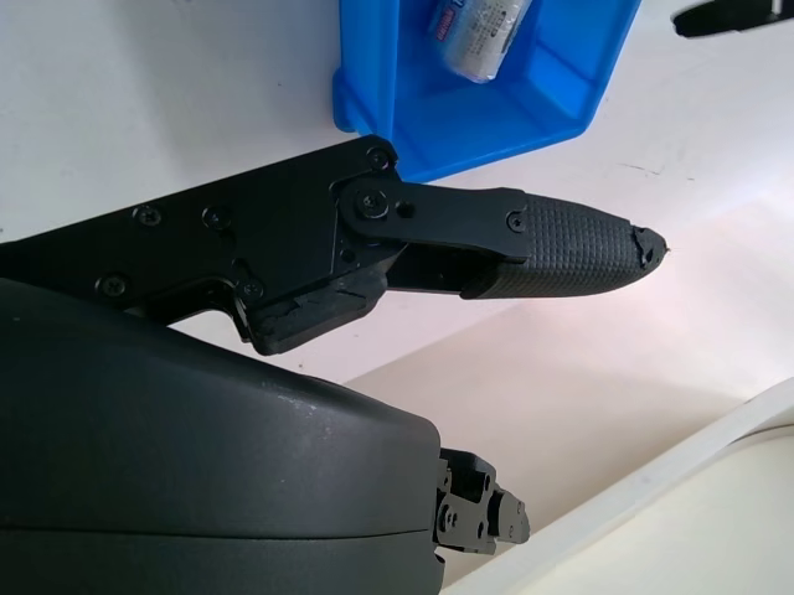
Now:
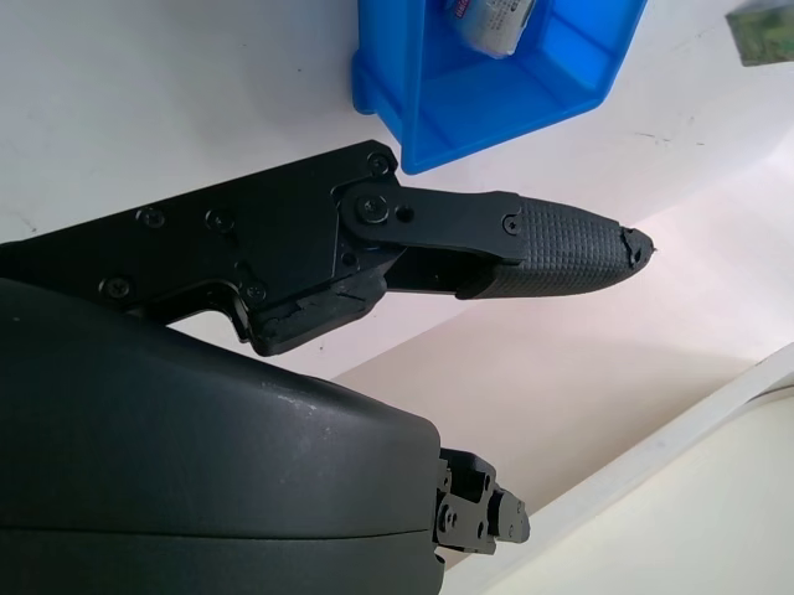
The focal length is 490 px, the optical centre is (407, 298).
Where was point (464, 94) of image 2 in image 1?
[446, 117]
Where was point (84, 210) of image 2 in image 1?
[54, 215]
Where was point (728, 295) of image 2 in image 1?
[719, 331]
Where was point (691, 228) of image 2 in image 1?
[683, 263]
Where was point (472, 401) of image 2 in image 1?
[457, 429]
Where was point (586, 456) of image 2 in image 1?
[572, 491]
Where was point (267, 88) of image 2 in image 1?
[246, 102]
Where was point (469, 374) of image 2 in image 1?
[455, 402]
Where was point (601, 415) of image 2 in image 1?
[588, 449]
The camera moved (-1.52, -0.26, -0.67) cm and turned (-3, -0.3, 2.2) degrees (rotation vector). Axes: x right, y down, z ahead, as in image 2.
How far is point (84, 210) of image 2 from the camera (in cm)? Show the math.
In image 1: (54, 215)
Lens distortion: small
Corrected for the turn = (54, 215) rotated by (3, 0.3, -2.2) degrees = (51, 202)
Shift in x = 51 − 84 = -33 px
Pixels from centre = 51 − 407 = -356 px
Depth = (focal length × move right − pixels from centre × move ahead) / shift = (490 × (-1.52) − (-356) × (-0.67)) / (-33) = (-744.8 − 238.52) / (-33) = -983.32 / (-33) = 29.8 cm
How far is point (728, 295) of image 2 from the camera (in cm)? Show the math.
In image 1: (719, 331)
Lens distortion: small
Corrected for the turn = (719, 331) rotated by (3, 0.3, -2.2) degrees = (723, 293)
Shift in x = 723 − 728 = -5 px, too small to triangulate
Depth by eye ≈ 96.4 cm
